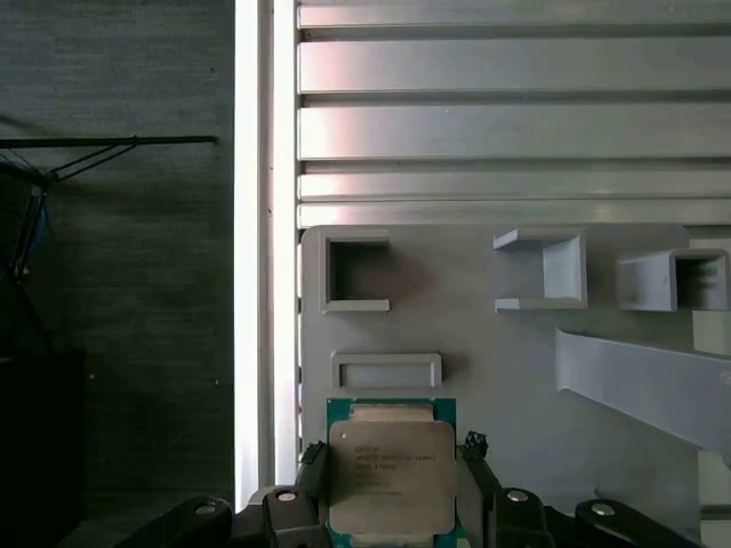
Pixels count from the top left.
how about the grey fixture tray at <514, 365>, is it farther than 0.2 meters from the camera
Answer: yes
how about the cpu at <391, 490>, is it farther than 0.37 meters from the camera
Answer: no
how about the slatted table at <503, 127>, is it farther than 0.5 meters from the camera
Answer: no
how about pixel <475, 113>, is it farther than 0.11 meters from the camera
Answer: yes
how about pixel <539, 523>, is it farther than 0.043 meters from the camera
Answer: yes
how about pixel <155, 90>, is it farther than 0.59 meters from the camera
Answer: yes
